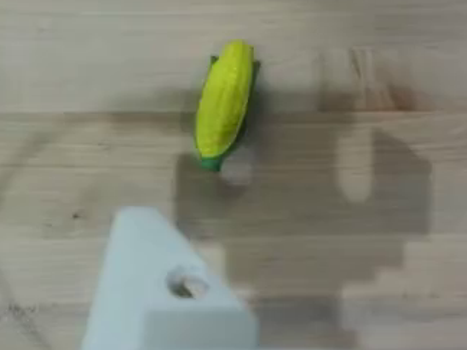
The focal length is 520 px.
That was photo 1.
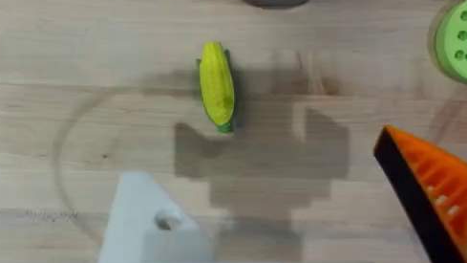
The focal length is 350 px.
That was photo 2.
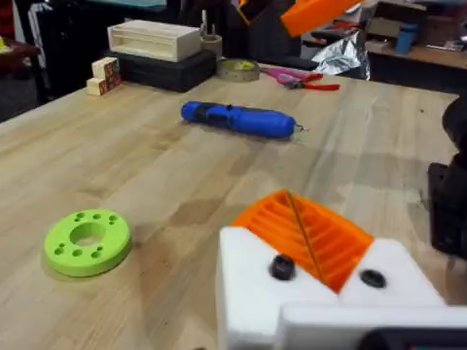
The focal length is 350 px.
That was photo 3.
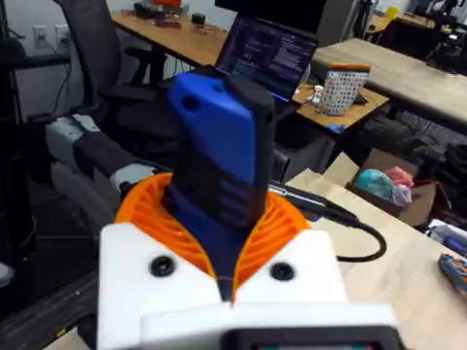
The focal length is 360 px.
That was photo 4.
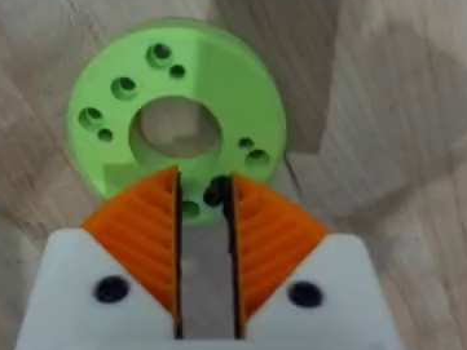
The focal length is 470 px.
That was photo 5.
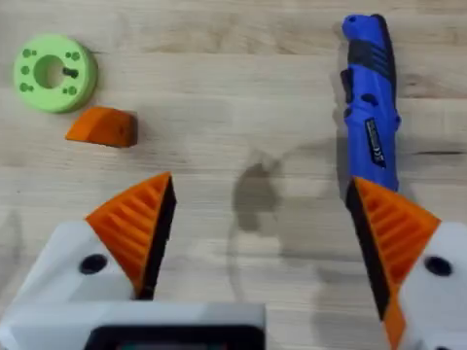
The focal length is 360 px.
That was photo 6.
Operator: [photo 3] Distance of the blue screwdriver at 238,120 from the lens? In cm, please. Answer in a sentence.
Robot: The depth at the blue screwdriver at 238,120 is 61.3 cm.
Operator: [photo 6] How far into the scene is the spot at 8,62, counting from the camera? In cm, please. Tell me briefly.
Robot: The spot at 8,62 sits 43.9 cm from the camera.
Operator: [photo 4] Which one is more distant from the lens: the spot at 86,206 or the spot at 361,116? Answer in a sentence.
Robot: Of the spot at 86,206 and the spot at 361,116, the one sitting further away is the spot at 361,116.
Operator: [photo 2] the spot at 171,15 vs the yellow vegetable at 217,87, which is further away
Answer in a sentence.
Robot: Of the pair the spot at 171,15 and the yellow vegetable at 217,87, the one farther out is the spot at 171,15.
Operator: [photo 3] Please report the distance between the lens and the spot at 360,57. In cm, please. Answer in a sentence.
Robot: The camera is separated from the spot at 360,57 by 158.4 cm.
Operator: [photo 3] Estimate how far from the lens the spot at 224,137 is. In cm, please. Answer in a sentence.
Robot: The photo places the spot at 224,137 at a depth of 61.6 cm.
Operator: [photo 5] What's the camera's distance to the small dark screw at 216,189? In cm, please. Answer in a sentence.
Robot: The z-distance from the camera to the small dark screw at 216,189 is 19.7 cm.
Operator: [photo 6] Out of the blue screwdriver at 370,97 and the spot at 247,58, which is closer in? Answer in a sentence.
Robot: Checking the blue screwdriver at 370,97 against the spot at 247,58, the one with less depth is the blue screwdriver at 370,97.
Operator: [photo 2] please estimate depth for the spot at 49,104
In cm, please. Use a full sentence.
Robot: The camera's distance to the spot at 49,104 comes out to 37.3 cm.
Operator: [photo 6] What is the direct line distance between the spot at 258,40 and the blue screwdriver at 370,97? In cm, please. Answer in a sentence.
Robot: Taking depth into account, the spot at 258,40 and the blue screwdriver at 370,97 are 14.1 cm apart.
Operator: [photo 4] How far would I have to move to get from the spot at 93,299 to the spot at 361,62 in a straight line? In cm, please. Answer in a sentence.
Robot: Measured in 3D, the distance from the spot at 93,299 to the spot at 361,62 is 192.3 cm.
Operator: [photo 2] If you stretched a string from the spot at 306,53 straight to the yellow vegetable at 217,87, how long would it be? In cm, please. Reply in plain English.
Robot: Straight-line distance, the spot at 306,53 to the yellow vegetable at 217,87: 12.2 cm.
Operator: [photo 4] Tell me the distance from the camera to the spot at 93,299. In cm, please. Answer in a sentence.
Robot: From the lens, the spot at 93,299 is about 143.9 cm away.
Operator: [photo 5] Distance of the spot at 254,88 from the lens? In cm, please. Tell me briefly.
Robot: The spot at 254,88 is at a depth of 18.4 cm.
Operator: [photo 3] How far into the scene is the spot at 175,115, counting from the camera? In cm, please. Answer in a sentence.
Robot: The spot at 175,115 has a depth from the camera of 68.4 cm.
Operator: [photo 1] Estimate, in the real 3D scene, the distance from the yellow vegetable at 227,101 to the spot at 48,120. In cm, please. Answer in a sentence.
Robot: A straight line from the yellow vegetable at 227,101 to the spot at 48,120 would be 14.1 cm long.
